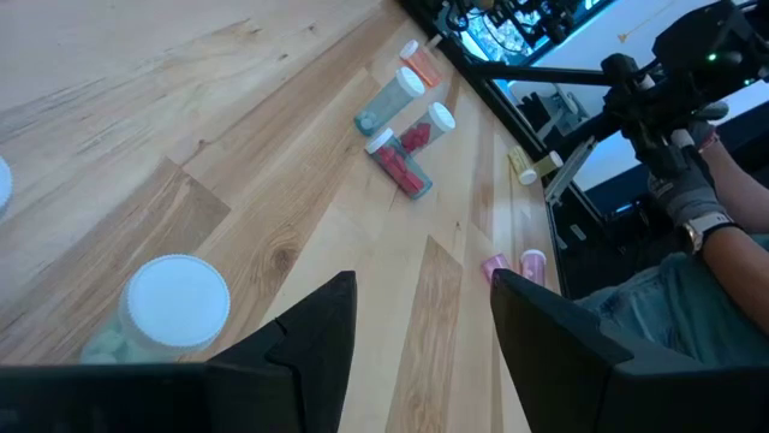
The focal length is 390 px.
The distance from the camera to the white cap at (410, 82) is 305 mm.
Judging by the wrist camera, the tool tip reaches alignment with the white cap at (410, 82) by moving up.
